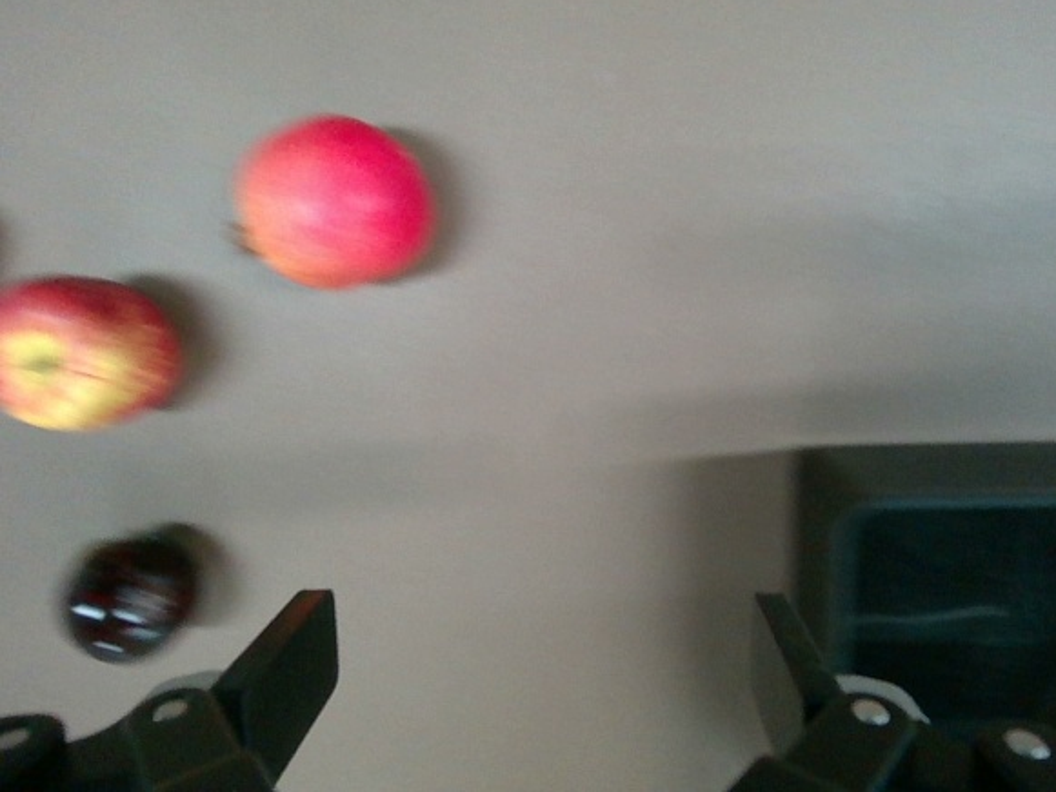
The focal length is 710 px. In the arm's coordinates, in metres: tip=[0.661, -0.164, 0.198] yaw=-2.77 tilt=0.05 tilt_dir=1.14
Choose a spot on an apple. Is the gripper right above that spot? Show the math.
Apple: at (91, 355)
Where the gripper would land: (583, 435)
Error right in the image ≈ -0.210 m
Error up in the image ≈ 0.052 m
Image right, in the arm's axes = (cos(yaw), sin(yaw)) = (cos(-2.77), sin(-2.77)) = (-0.932, -0.363)
Image up, in the arm's axes = (-sin(yaw), cos(yaw)) = (0.363, -0.932)
Move = error right × image right + error up × image up = -0.210 × (-0.932, -0.363) + 0.052 × (0.363, -0.932) = (0.215, 0.028) m
Goal = tip + move = (0.661, -0.164) + (0.215, 0.028) = (0.876, -0.136) m
Length of the move = √(0.215² + 0.028²) = 0.217 m
Lined up (within 0.02 m)? 0.217 ≥ 0.02, so no
